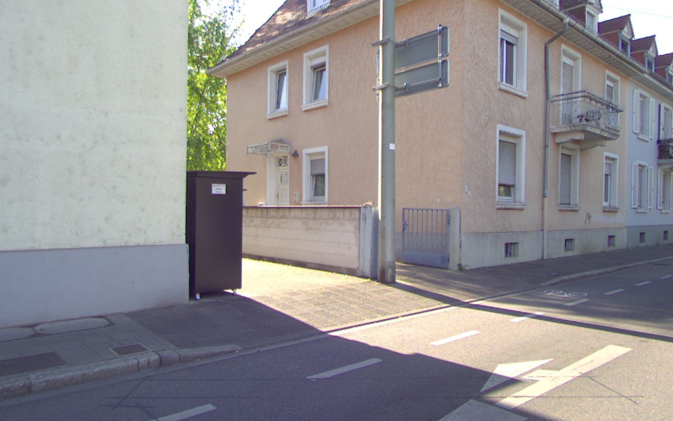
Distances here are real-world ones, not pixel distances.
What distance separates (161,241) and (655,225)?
24.5 m

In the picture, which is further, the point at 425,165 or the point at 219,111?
the point at 219,111

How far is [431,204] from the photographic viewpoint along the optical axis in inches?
514

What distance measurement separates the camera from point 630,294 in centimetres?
949

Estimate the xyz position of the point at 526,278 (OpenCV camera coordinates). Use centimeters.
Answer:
(432, 150, 1119)

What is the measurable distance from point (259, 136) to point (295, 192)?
3219mm

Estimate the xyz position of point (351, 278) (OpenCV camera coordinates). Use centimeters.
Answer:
(28, 132, 957)

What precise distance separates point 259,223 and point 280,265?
1.99 metres

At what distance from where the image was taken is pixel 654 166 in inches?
921

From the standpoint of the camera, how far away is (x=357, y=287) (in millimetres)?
8824

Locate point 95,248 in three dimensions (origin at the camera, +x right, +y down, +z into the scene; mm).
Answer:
(-3213, 485, 6146)

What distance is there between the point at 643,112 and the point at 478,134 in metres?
14.9

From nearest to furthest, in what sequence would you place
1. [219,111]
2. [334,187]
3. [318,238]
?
[318,238] → [334,187] → [219,111]

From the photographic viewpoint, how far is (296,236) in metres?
11.8

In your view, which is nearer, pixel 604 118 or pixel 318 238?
pixel 318 238

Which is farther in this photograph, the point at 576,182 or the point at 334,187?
the point at 576,182

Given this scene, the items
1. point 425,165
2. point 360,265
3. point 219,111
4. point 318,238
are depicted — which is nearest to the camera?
point 360,265

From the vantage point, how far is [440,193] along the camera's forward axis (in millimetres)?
12872

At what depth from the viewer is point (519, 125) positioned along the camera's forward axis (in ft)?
46.8

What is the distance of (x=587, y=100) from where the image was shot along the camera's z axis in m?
17.8

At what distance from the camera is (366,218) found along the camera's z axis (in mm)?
10074

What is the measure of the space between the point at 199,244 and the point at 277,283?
207 centimetres

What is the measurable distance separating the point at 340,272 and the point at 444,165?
445 cm
